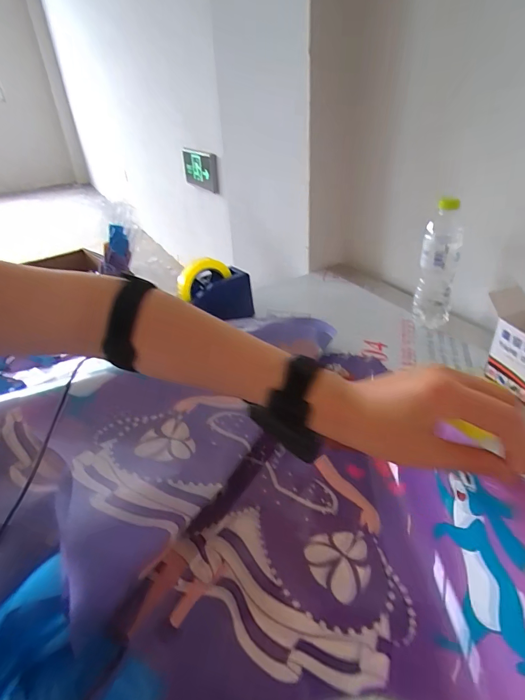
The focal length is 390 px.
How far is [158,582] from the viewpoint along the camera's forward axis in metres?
0.383

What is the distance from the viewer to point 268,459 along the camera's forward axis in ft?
1.596

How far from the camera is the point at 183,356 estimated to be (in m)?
0.315

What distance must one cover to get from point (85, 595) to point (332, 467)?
0.948ft

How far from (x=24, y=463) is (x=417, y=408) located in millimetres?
425

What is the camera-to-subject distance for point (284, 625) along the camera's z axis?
340 millimetres

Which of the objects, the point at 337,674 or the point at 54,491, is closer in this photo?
the point at 337,674

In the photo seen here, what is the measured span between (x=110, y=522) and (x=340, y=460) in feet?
0.899

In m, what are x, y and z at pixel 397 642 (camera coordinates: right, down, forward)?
(0.112, 0.244, 0.327)

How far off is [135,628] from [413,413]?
0.308 meters

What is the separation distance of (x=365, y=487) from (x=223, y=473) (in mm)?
173

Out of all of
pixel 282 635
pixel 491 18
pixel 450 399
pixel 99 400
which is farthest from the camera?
pixel 99 400

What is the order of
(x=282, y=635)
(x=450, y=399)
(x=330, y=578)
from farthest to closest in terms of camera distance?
(x=330, y=578)
(x=282, y=635)
(x=450, y=399)

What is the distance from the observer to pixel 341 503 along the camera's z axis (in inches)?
17.62

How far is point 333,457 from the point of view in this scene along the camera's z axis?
49.7 centimetres

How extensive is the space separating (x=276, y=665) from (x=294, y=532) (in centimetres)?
11.8

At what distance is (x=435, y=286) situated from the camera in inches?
28.16

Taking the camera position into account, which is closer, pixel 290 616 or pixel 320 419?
pixel 320 419

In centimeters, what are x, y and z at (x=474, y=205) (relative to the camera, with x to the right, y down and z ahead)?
(32.2, -21.9, 59.6)

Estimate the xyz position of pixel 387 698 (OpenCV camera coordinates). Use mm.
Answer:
(94, 264, 297)

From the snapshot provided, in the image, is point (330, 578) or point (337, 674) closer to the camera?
point (337, 674)

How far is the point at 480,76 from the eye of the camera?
14.77 inches

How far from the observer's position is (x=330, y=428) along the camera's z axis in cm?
29.0
